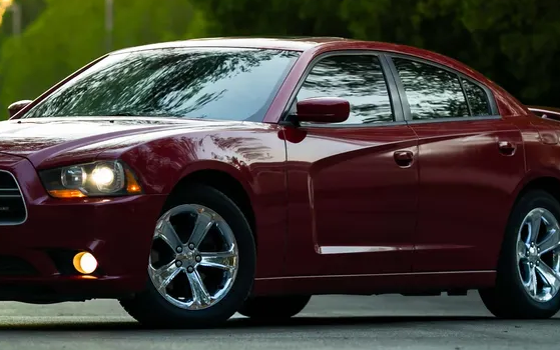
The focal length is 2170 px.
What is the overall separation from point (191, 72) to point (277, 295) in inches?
55.1

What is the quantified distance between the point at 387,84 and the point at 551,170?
1.38 metres

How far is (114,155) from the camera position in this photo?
1102 cm

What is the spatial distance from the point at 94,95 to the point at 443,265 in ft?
7.52

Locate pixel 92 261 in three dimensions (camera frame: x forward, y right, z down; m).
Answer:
(10.90, -0.94, 0.44)

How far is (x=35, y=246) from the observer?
10949 millimetres

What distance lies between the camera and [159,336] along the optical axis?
1068 centimetres

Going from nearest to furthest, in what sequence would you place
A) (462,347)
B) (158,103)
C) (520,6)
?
(462,347) < (158,103) < (520,6)

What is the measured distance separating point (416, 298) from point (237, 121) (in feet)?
31.0

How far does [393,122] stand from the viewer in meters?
12.8

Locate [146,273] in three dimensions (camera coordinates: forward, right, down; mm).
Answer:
(11095, -682, 505)

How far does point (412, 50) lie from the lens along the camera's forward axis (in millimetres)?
13376

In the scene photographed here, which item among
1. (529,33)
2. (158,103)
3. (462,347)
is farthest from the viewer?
(529,33)

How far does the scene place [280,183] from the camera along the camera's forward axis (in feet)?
38.6

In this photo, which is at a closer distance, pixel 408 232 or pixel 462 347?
pixel 462 347

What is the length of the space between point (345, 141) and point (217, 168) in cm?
112

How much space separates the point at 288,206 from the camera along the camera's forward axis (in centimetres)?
1181

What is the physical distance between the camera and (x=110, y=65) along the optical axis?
13.3m

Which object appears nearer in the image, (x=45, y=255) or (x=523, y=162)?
(x=45, y=255)

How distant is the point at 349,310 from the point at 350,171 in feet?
14.1

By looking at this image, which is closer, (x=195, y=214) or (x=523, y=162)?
(x=195, y=214)

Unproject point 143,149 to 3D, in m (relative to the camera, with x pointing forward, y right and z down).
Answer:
(11.10, -0.70, -0.13)

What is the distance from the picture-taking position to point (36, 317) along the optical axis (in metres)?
13.5
